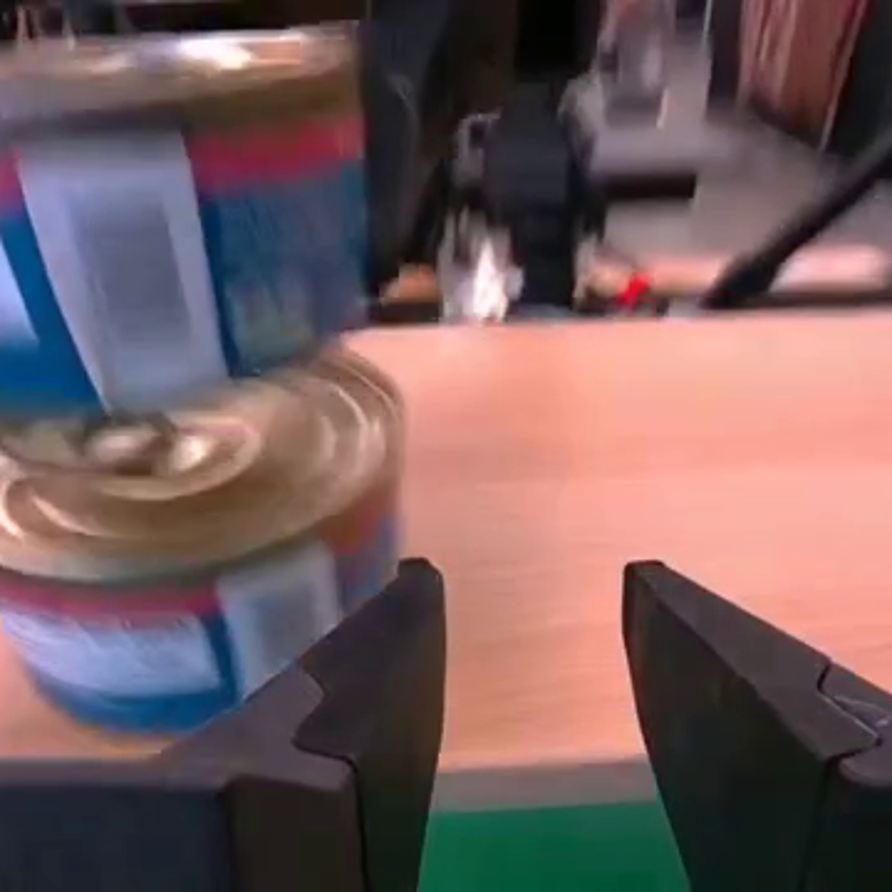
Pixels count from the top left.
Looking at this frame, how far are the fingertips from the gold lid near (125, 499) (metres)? around 0.068 m
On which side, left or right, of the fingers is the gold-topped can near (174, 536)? left
